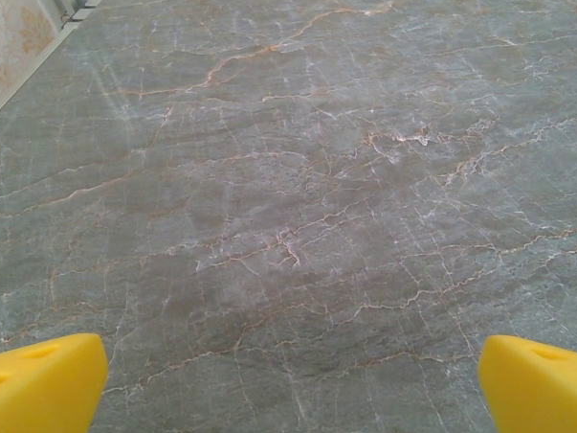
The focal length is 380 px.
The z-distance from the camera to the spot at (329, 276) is 18 cm.
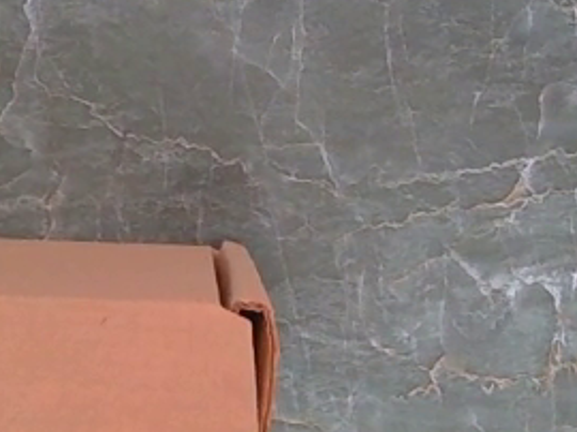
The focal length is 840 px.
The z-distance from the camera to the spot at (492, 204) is 22 cm.
